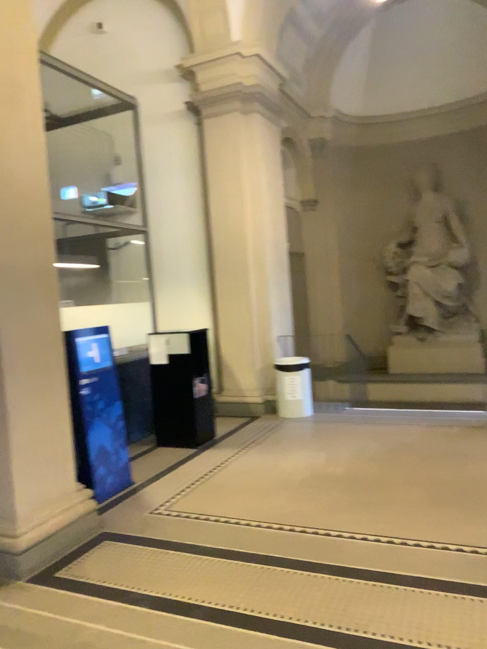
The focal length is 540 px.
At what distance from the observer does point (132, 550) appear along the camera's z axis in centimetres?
339

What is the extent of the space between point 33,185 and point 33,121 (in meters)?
0.40

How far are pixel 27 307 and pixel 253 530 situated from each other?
208 cm

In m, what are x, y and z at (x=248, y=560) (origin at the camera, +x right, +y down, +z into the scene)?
(0.04, 1.42, 3.17)

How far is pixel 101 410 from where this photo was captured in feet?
14.6

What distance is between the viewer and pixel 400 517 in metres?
3.62

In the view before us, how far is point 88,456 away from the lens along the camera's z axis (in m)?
4.40

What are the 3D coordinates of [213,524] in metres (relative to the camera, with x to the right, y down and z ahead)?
(-0.20, 1.41, 3.69)

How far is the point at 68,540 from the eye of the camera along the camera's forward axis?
140 inches

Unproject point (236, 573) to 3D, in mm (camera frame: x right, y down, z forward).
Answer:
(-36, 1432, 3033)

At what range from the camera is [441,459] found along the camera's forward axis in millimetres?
4738

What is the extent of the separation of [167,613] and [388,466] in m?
2.53

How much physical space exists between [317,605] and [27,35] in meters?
3.78

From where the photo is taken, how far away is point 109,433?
14.7 ft

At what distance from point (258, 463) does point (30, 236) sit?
110 inches

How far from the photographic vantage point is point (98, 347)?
441 cm

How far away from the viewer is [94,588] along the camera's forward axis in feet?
9.75

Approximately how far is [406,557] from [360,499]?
87 cm
